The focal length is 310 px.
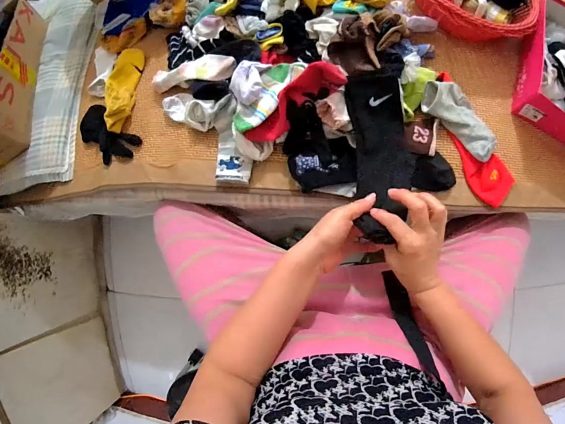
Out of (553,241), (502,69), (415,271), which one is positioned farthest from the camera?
(553,241)

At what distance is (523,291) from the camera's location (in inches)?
31.34

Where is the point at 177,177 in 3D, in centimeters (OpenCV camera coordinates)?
(-19.8, -6.4, 56.0)

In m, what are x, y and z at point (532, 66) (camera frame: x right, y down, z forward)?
(0.461, -0.297, 0.409)

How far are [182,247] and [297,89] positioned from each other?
1.099 feet

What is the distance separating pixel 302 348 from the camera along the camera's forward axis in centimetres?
36.7

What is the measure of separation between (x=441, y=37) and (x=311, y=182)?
0.381m

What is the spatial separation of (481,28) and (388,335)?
0.535m

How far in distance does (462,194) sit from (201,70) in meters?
0.501

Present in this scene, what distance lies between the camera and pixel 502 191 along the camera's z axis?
434 millimetres

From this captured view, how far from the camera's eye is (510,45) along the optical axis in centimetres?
45.0

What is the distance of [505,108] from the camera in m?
0.460

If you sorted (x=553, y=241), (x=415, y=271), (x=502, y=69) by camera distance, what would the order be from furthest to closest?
(x=553, y=241)
(x=502, y=69)
(x=415, y=271)

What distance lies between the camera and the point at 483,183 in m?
0.442

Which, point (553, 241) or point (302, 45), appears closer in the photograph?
point (302, 45)

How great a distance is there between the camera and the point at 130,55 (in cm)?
57.8

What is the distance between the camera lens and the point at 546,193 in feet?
1.376

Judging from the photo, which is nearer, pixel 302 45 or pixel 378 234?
pixel 378 234

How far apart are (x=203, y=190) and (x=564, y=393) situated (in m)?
1.573

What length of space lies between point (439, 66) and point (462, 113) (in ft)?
0.388

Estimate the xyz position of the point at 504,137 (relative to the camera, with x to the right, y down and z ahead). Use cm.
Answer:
(39.8, -14.3, 45.3)

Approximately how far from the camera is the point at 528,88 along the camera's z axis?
0.417 meters
